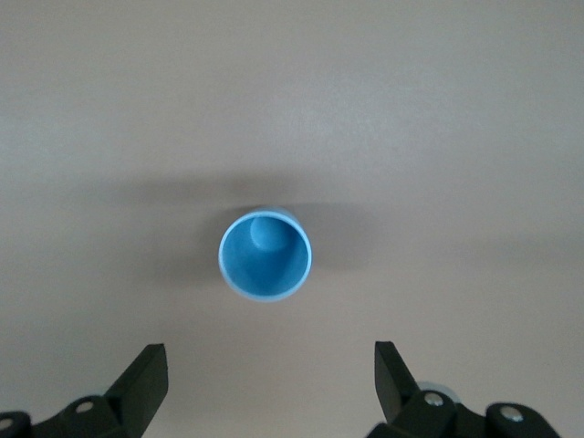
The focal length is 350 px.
Operator: depth from camera for the spot at pixel [464, 92]
Robot: 368 mm
Operator: I want to know how far the spot at pixel [205, 408] is from the camera.
Robot: 435 mm
Operator: What's the depth of the spot at pixel [329, 369] in this frame?
Robot: 426 mm
Operator: Quick one: depth of the spot at pixel [71, 316]?
Robot: 412 mm
Operator: Depth to the spot at pixel [375, 313], please.
Robot: 413 mm
Operator: What's the camera depth reading for the spot at pixel [51, 257]?
Robot: 399 mm
Operator: Tell me the distance between the camera and the spot at pixel [295, 399].
Robot: 434 mm
